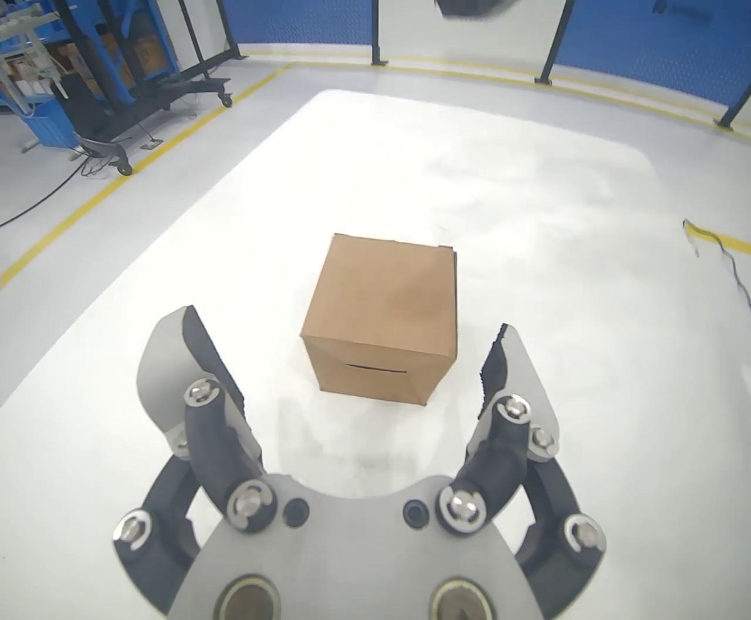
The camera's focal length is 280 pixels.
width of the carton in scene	8.1 cm
